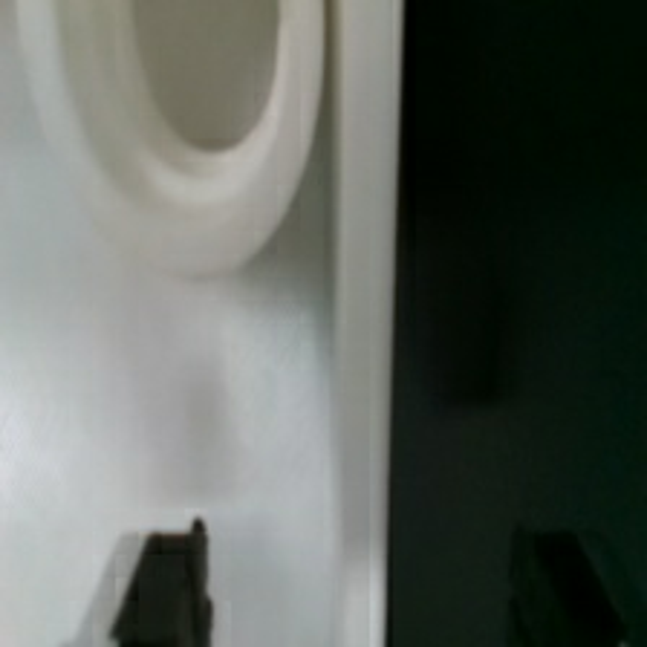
Work out how far the spot at pixel 405,544 is from the camera's viewpoint.
A) 10.6 centimetres
B) 23.0 centimetres
A)
Work out how far the spot at pixel 402,330 is from the camera's viewpoint.
A) 5.5 centimetres
B) 3.2 centimetres
C) 9.4 centimetres
C)
Work out how far the spot at pixel 570,238 is from the camera's viewpoint.
A) 9.2 centimetres
B) 19.4 centimetres
A)
Work out how far the spot at pixel 576,50 is from the camera's viewpoint.
A) 8.4 centimetres
B) 12.2 centimetres
C) 4.0 centimetres
D) 5.8 centimetres
A)
Work out how far the spot at pixel 498,102 is from the camera's viewpoint.
A) 4.6 centimetres
B) 8.5 centimetres
B)
Work out how far the spot at pixel 466,327 is from the camera's viewpoint.
A) 9.5 centimetres
B) 4.6 centimetres
A)
camera to the spot at pixel 76,550 distance pls
A) 9.7 centimetres
B) 19.3 centimetres
A)
